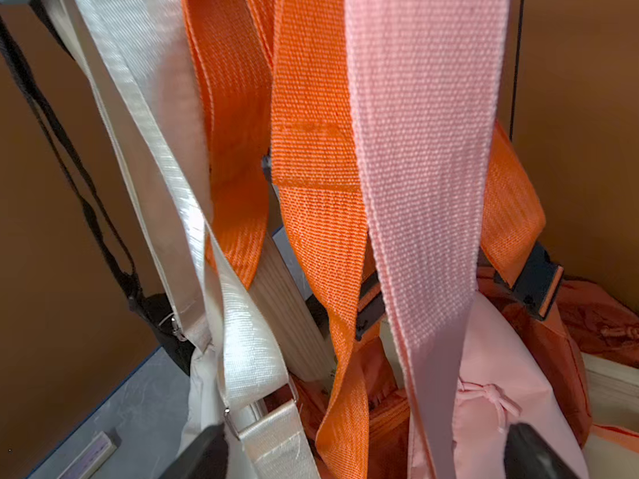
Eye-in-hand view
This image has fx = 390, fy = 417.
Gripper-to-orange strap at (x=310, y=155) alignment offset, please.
0.9 inches left, then 1.8 inches up
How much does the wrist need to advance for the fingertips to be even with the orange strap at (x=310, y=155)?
3.0 inches
